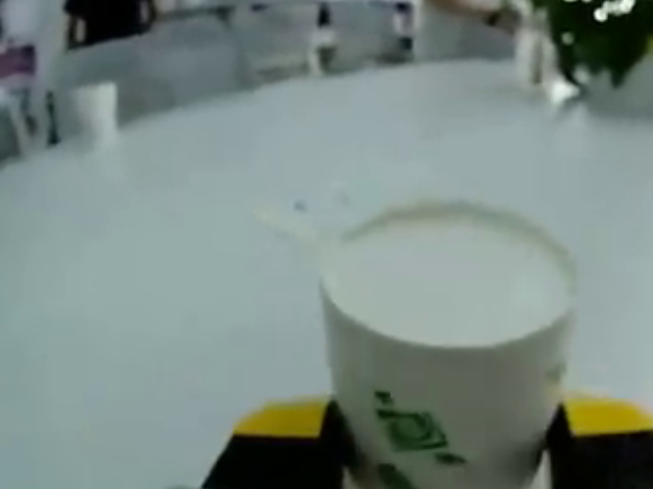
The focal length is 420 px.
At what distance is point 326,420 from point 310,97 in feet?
2.228

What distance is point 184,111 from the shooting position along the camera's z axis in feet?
2.425

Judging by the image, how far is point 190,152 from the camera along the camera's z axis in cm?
47.5

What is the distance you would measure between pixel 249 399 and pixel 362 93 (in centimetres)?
64.0

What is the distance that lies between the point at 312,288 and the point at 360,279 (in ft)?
0.449

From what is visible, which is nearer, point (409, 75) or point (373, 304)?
point (373, 304)

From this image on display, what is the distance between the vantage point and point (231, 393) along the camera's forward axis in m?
0.164

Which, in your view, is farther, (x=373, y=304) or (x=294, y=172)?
(x=294, y=172)

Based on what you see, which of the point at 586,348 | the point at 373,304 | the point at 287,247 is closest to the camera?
the point at 373,304

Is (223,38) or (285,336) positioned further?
(223,38)

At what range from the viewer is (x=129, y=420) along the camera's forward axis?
154 mm

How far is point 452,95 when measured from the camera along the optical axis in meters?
0.649

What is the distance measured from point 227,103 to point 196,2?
4232 mm

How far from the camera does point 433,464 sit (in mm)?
81

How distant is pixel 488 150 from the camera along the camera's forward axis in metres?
0.385

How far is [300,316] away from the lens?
20.3 centimetres

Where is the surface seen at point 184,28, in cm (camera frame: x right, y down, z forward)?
(-33.0, -44.2, 78.1)

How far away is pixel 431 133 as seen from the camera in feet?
1.478

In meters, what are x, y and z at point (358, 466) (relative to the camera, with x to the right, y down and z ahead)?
(0.005, 0.056, 0.096)

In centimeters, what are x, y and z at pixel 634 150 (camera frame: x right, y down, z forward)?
(33.3, -10.3, 36.3)

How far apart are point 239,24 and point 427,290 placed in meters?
0.929

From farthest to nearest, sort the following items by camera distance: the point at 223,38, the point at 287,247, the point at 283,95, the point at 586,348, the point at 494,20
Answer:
the point at 494,20
the point at 223,38
the point at 283,95
the point at 287,247
the point at 586,348

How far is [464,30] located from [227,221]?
47.60 inches
